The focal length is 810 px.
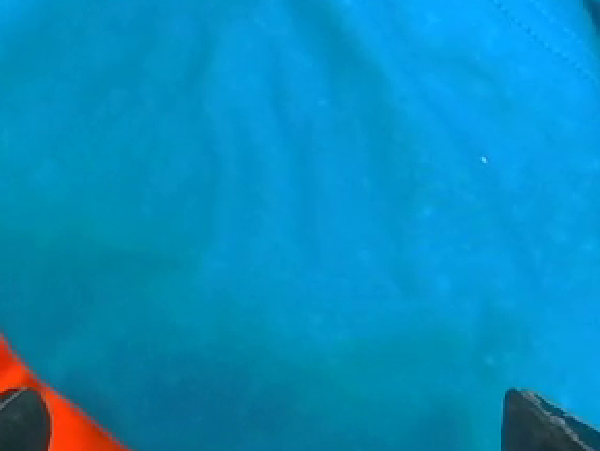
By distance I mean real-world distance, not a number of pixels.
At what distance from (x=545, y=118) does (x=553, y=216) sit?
2.3cm

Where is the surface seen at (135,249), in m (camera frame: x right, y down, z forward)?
(-0.033, 0.005, 0.161)

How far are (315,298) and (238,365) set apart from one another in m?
0.02

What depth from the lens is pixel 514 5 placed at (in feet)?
0.62

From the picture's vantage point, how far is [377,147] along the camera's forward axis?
17.7 cm

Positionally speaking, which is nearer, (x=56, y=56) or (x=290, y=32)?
(x=56, y=56)

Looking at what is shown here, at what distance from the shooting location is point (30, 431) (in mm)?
138

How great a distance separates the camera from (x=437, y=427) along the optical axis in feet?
0.55

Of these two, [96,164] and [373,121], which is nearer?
[96,164]

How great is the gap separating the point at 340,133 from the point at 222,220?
3.3 cm

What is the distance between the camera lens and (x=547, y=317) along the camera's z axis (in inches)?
6.81

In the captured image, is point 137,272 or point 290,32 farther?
point 290,32

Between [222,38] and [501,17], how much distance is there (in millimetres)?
65

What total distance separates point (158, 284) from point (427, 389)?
0.06 m

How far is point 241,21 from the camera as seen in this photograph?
0.592 ft

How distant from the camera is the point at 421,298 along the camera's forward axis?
0.17m

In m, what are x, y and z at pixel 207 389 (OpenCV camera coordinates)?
(-0.019, 0.034, 0.165)

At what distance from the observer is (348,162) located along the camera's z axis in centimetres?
17.5

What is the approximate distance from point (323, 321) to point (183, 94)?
5.6cm

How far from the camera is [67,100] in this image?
0.16 metres

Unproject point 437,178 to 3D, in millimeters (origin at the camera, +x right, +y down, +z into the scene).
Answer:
(30, -10, 176)
